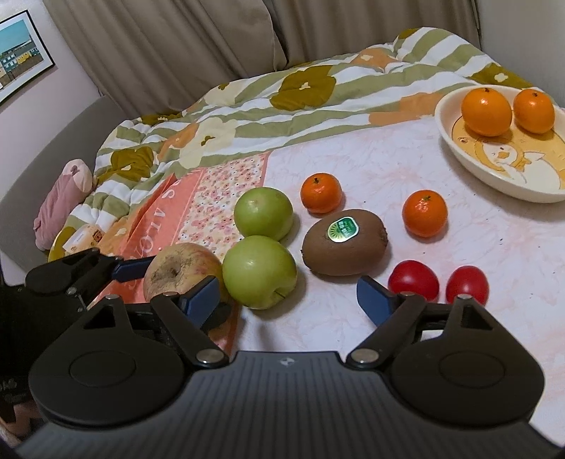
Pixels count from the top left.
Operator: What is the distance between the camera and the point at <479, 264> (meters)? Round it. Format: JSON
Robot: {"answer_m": 0.16}
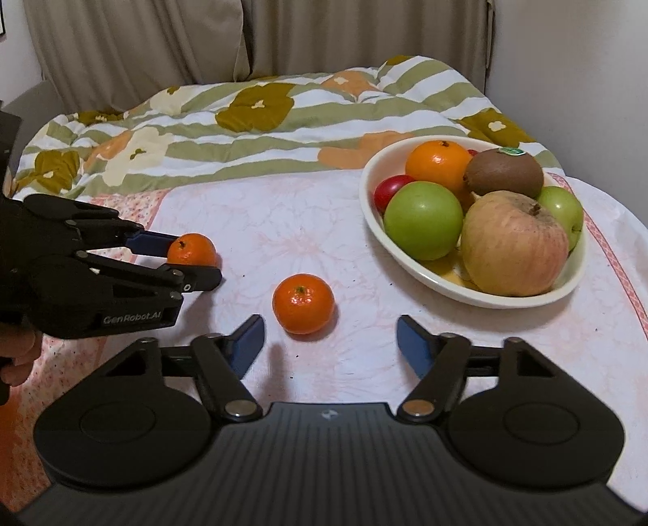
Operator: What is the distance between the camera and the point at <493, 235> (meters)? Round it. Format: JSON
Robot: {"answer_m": 0.15}
